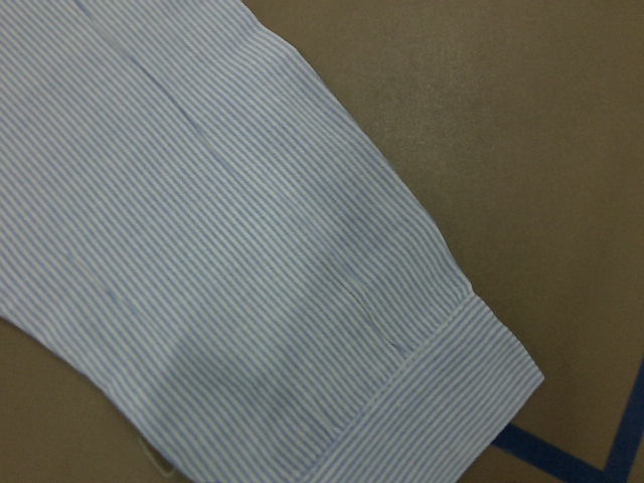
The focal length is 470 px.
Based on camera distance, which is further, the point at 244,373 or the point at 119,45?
the point at 119,45

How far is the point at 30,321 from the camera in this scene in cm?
15.7

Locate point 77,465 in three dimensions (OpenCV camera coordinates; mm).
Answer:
(-82, 76, 155)

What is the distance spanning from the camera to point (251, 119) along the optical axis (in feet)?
0.585

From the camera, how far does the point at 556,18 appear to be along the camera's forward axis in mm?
208

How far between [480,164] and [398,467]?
0.391 ft

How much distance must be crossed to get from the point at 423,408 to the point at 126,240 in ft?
0.394

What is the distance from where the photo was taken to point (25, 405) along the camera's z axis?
0.158 meters

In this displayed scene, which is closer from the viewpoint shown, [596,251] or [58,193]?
[58,193]

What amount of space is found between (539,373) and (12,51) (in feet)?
0.764

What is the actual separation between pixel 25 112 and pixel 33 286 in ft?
0.216

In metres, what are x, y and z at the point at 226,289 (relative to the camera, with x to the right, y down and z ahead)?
(-0.034, 0.017, 0.164)

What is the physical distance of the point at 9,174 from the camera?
0.546 ft

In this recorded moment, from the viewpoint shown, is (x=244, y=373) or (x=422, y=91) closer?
(x=244, y=373)

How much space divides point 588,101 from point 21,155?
0.750 feet

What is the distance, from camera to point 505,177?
0.625 ft

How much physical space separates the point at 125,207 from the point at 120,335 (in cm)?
4.5

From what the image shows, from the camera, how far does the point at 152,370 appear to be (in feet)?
0.510

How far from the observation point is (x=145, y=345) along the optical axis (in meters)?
0.157

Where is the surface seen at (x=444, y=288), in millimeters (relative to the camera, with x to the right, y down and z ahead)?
(45, 18, 174)

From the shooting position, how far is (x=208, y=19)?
188 mm
